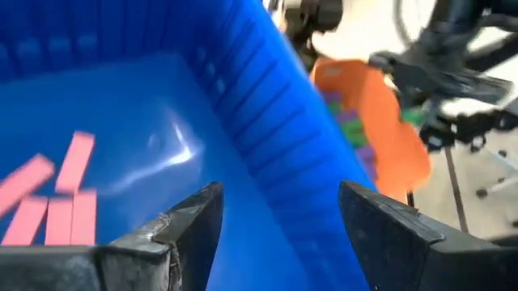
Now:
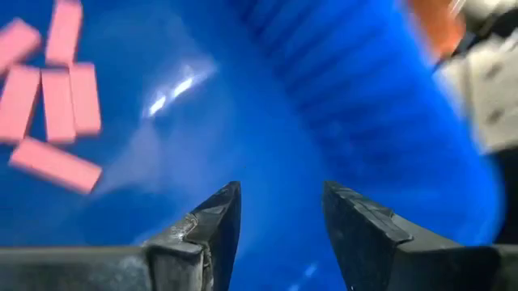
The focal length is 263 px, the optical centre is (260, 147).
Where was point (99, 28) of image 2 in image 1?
[106, 155]
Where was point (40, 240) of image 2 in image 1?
out of view
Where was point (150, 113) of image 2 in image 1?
hidden
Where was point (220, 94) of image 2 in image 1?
hidden
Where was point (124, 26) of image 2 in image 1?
[128, 151]
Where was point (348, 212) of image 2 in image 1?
on the gripper
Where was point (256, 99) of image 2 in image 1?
[241, 212]
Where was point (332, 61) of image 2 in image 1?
[305, 194]
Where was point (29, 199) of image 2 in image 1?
out of view
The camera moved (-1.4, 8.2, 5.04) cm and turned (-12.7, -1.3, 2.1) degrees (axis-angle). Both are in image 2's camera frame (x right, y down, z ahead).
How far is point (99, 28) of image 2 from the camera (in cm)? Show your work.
In image 1: (106, 155)
Lens distortion: small
Corrected for the turn = (106, 155) rotated by (12.7, 1.3, -2.1) degrees = (111, 102)
Parallax in y = 102 − 28 = 74 px
Pixels from centre = 102 − 147 = -45 px
Depth = (focal length × move down − pixels from centre × move ahead) / parallax = (263 × 8.2 − (-45) × 5.04) / 74 = (2156.6 − (-226.8)) / 74 = 2383.4 / 74 = 32.2 cm
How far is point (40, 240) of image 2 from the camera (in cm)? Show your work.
In image 1: out of view, so can't triangulate
Depth by eye ≈ 25.8 cm
